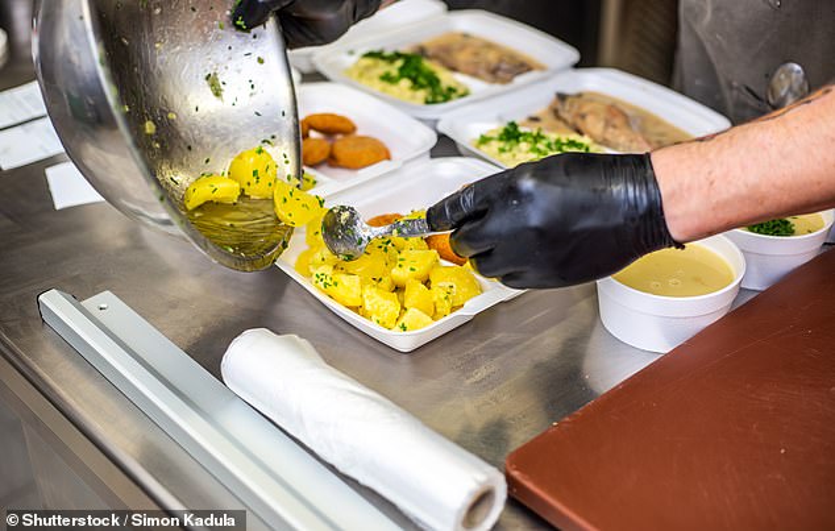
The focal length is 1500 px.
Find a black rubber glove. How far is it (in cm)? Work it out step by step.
Position in the image: (556, 219)
Endpoints: (432, 227), (661, 208)
Size in pixels = √((661 − 432)² + (227 − 208)²) = 230 px
Real size ≈ 15.8 cm
Depth = focal length × real size ÷ size in pixels = 1500 × 15.8 ÷ 230 = 103.0 cm
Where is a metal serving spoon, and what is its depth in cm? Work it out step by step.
Position in the image: (362, 233)
Endpoints: (322, 233), (437, 231)
Size in pixels = √((437 − 322)² + (233 − 231)²) = 115 px
Real size ≈ 8.9 cm
Depth = focal length × real size ÷ size in pixels = 1500 × 8.9 ÷ 115 = 116.1 cm
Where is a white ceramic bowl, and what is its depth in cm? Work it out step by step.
Position in the image: (667, 310)
Endpoints: (607, 330), (744, 273)
Size in pixels = √((744 − 607)² + (330 − 273)²) = 148 px
Real size ≈ 11.2 cm
Depth = focal length × real size ÷ size in pixels = 1500 × 11.2 ÷ 148 = 113.5 cm
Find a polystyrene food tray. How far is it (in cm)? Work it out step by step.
Position in the image: (572, 84)
Endpoints: (437, 124), (727, 119)
Size in pixels = √((727 − 437)² + (124 − 119)²) = 290 px
Real size ≈ 28.5 cm
Depth = focal length × real size ÷ size in pixels = 1500 × 28.5 ÷ 290 = 147.4 cm
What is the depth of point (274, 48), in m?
1.17
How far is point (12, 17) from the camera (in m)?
1.69
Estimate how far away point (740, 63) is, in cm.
142.9
